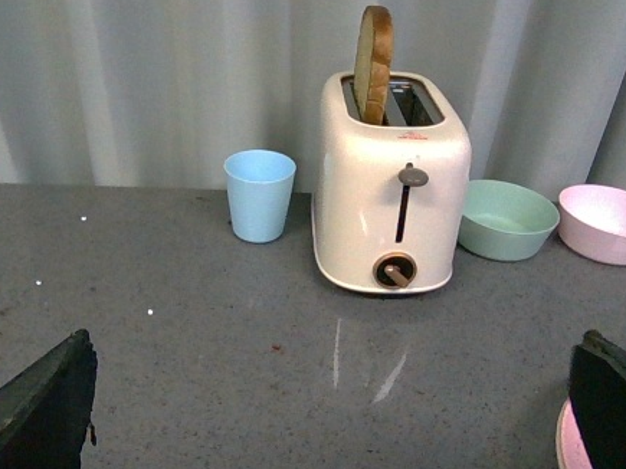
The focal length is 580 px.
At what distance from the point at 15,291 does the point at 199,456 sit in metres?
0.27

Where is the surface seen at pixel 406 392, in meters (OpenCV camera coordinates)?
(0.074, 0.126, 0.464)

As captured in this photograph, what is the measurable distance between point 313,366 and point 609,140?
0.50 meters

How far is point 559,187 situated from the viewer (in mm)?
729

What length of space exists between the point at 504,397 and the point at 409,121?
0.937ft

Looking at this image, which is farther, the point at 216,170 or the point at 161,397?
the point at 216,170

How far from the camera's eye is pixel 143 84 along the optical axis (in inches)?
26.99

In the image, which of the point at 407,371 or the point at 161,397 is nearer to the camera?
the point at 161,397

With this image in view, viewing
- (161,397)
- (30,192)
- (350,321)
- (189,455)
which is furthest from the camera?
(30,192)

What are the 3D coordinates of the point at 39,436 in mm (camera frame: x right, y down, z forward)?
(-38, 28, 77)

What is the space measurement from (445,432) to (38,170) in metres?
0.60

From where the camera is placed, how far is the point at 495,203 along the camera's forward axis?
0.72 metres

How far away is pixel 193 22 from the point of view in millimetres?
638

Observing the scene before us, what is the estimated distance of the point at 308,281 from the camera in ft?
1.91

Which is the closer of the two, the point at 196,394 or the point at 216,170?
the point at 196,394

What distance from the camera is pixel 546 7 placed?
2.120ft

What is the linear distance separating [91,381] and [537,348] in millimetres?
491

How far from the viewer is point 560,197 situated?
2.246 ft

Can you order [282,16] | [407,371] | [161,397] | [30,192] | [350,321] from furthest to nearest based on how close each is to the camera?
[30,192], [282,16], [350,321], [407,371], [161,397]

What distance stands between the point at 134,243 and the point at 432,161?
332 millimetres

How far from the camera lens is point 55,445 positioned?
0.08 meters

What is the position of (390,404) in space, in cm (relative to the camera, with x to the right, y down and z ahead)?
(6.0, 13.3, 45.2)

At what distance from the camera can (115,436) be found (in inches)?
16.02
